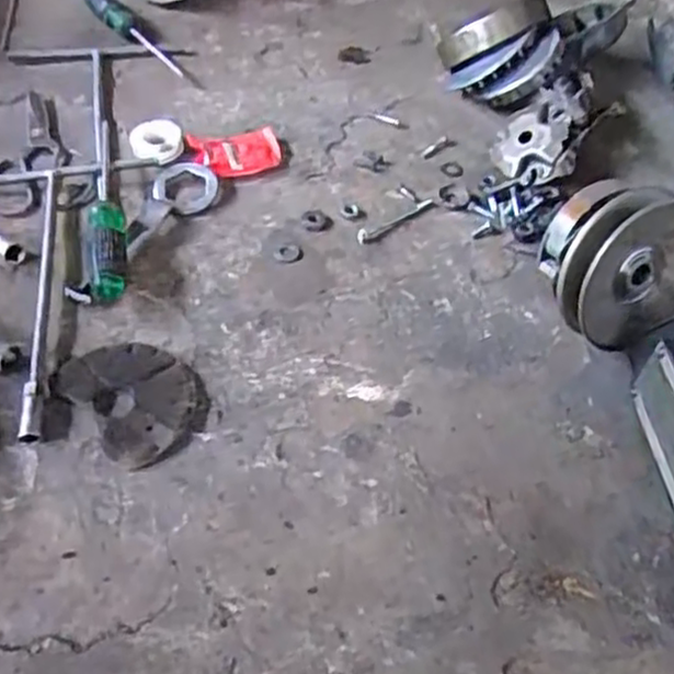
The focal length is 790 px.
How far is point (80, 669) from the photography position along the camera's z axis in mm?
493

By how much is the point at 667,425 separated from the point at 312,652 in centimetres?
28.8

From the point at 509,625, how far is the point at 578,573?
0.210ft

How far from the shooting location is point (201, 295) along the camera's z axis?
695 mm

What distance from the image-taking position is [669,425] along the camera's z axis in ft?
1.791

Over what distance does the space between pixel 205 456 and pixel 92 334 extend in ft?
0.495

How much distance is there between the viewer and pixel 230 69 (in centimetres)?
91.8

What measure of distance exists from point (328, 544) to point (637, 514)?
0.725 ft

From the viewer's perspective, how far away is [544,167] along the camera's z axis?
776 millimetres

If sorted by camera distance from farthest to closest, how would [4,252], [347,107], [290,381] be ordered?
[347,107] → [4,252] → [290,381]

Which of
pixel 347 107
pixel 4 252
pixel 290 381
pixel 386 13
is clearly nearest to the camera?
pixel 290 381

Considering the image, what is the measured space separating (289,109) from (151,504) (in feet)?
1.583

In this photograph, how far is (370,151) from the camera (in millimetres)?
828

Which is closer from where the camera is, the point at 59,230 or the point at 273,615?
the point at 273,615

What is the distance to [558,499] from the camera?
0.568m

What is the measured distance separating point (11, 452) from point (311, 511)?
0.739 ft

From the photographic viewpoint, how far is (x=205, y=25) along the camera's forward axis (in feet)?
3.146

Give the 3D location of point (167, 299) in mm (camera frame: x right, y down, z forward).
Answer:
(-147, -32, 688)

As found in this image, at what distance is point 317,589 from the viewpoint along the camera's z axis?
52.9cm

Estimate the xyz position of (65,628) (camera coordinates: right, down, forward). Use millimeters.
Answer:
(-172, 185, 509)

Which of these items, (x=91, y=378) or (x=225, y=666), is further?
(x=91, y=378)

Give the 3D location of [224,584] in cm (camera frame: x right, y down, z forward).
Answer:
(-7.5, 16.5, 52.8)

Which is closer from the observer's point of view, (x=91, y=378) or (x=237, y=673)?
(x=237, y=673)
